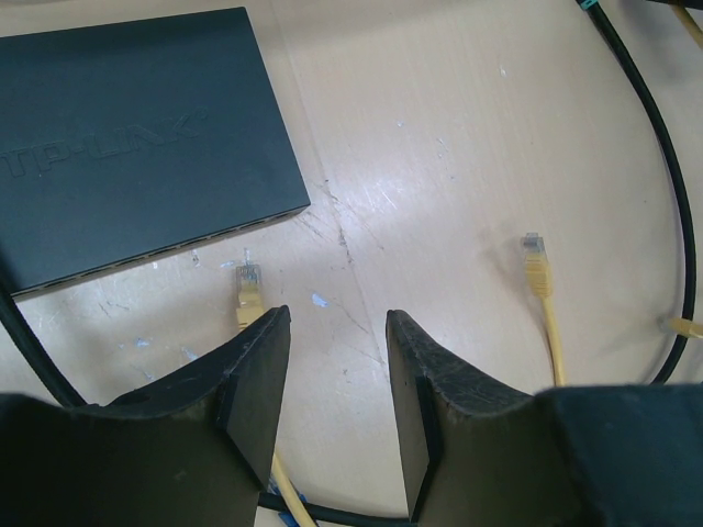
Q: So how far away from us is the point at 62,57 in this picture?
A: Its depth is about 7.0 in.
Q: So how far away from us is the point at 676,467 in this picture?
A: Its depth is about 1.2 in.
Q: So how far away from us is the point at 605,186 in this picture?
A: Its depth is about 11.9 in.
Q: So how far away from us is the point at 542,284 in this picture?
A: Its depth is about 10.1 in.
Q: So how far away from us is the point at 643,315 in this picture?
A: Its depth is about 12.1 in.
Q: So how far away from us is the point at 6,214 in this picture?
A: Its depth is about 6.6 in.
